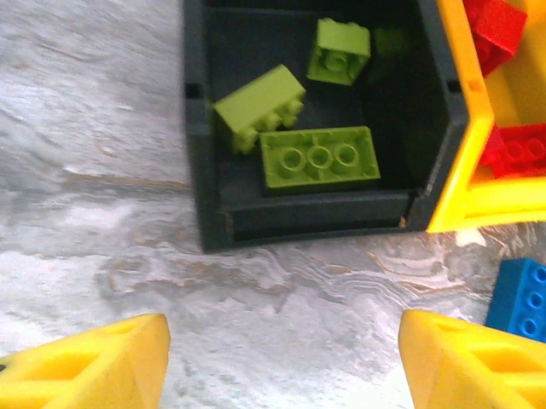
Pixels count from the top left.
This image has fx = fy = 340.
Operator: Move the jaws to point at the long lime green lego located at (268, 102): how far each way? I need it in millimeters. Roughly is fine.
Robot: 7 millimetres to the left, then 44 millimetres up
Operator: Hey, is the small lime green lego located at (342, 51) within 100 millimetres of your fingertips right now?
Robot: no
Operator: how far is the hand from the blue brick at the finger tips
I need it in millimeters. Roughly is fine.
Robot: roughly 168 millimetres
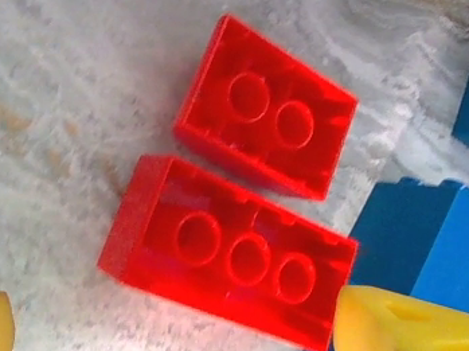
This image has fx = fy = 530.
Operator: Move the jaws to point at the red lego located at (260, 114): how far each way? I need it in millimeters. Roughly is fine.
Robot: 23 millimetres to the right, then 14 millimetres up
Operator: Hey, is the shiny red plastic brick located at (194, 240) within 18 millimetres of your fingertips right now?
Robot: no
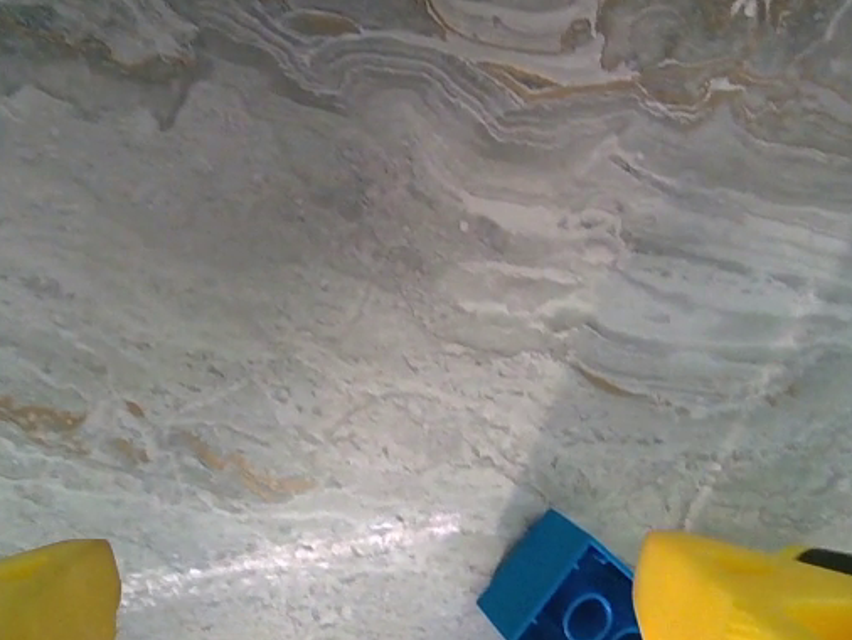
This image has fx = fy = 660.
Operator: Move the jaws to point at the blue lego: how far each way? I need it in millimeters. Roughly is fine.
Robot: 45 millimetres to the right, then 55 millimetres down
